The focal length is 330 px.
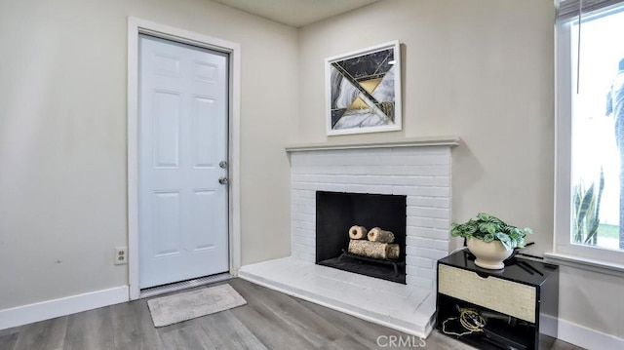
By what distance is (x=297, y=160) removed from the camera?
3.36m

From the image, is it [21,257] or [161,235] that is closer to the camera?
[21,257]

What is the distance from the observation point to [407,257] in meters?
2.63

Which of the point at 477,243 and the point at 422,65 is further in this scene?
the point at 422,65

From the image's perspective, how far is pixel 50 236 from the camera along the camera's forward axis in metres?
2.19

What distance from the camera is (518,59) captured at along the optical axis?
2129 millimetres

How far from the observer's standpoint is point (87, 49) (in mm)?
2293

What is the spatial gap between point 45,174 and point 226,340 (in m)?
1.59

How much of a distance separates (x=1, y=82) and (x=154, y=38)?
3.36 feet

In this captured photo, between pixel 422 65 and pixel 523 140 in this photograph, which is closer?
pixel 523 140

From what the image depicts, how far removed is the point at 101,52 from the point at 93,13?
261mm

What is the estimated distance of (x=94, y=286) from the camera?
2.34 m

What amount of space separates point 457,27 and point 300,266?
92.1 inches

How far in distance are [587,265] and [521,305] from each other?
499mm

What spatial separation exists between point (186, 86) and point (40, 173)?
47.4 inches

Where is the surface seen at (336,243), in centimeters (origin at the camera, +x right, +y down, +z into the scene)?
(25, 69, 336)

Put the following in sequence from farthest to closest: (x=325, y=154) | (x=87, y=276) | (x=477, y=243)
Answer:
(x=325, y=154), (x=87, y=276), (x=477, y=243)

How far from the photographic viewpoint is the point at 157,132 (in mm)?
2674

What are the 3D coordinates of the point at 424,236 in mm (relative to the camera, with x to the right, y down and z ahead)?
(854, 466, 2527)

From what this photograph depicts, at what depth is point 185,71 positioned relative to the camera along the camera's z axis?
9.16 ft

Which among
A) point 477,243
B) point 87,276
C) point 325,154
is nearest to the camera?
point 477,243

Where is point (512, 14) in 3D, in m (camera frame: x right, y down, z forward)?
(1.29, -1.04, 2.15)

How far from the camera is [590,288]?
6.09 ft
